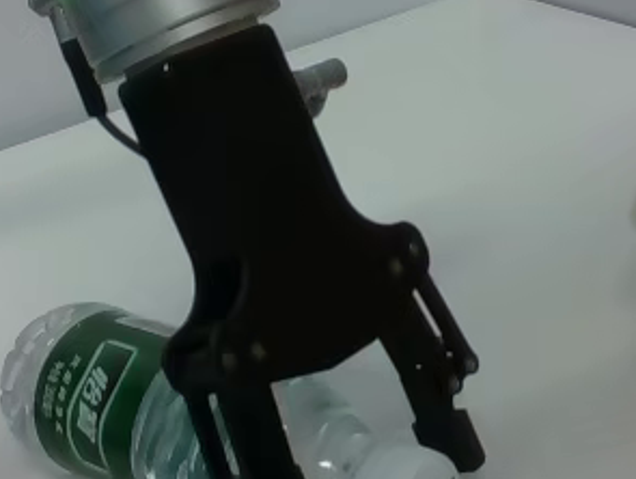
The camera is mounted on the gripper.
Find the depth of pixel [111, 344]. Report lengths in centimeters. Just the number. 43.6
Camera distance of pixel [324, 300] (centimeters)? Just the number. 33.3
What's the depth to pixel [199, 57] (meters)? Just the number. 0.319
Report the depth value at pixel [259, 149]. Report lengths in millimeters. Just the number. 326
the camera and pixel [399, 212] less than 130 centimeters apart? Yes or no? yes
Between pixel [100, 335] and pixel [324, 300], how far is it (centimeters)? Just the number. 13.5
